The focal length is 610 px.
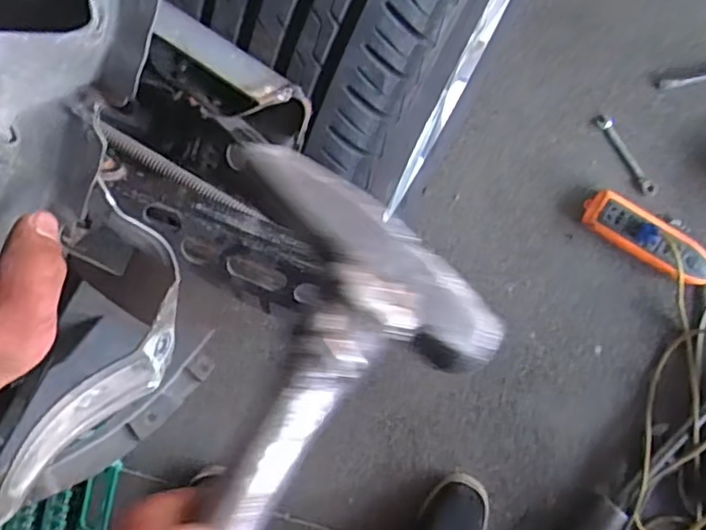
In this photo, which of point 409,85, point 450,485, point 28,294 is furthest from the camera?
point 450,485

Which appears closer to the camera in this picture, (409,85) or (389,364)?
(409,85)

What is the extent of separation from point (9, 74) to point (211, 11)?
0.736 ft

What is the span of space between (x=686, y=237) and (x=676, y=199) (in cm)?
6.7

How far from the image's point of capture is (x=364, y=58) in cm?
39.4

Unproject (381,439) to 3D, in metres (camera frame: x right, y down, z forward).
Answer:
(0.050, 0.300, 1.046)

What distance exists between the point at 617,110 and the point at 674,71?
119 millimetres

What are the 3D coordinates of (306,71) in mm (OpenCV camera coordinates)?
(-31, -129, 410)

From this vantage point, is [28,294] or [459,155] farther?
[459,155]

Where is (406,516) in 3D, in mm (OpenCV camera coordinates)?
(91, 418, 1014)

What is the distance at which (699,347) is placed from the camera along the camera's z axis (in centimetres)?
99.5

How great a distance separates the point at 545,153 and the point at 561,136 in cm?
4.0

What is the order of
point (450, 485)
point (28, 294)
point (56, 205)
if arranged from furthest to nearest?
point (450, 485), point (56, 205), point (28, 294)

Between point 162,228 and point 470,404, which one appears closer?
point 162,228

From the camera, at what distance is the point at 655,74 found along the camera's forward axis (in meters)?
1.028

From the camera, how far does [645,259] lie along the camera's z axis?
0.995 metres

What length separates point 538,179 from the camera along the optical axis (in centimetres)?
103.2

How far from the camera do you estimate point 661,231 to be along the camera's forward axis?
960 millimetres

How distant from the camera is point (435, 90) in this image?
436 millimetres

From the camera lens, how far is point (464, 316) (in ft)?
0.780

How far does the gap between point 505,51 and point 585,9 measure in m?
0.148

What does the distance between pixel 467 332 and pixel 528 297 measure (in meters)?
0.823

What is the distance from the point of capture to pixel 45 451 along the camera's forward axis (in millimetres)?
305
